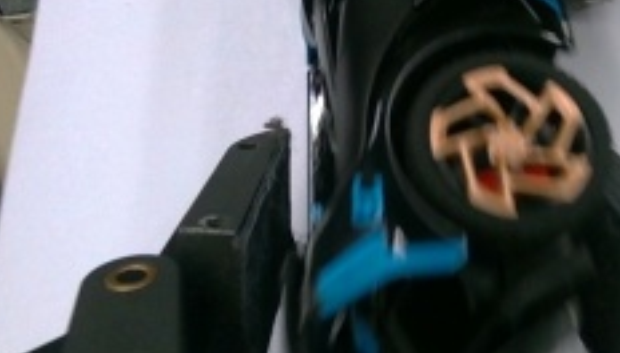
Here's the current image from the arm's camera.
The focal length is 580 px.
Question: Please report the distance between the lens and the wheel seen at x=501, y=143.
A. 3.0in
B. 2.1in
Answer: B. 2.1in

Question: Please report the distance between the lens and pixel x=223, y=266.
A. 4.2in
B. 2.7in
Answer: B. 2.7in

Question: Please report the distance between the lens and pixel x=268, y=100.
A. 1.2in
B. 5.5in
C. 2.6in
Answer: B. 5.5in

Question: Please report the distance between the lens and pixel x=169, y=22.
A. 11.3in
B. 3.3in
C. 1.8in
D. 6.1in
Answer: D. 6.1in

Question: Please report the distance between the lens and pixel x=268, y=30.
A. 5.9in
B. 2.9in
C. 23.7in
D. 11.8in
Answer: A. 5.9in

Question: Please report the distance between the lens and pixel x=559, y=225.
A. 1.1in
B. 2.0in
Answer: B. 2.0in

